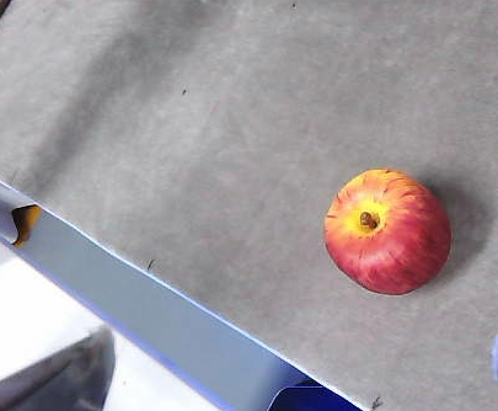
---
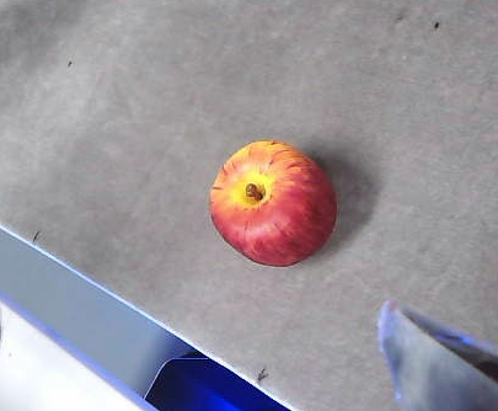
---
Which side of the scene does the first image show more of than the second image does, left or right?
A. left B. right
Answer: A
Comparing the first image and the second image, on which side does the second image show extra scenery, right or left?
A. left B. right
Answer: B
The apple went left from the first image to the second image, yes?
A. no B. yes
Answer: B
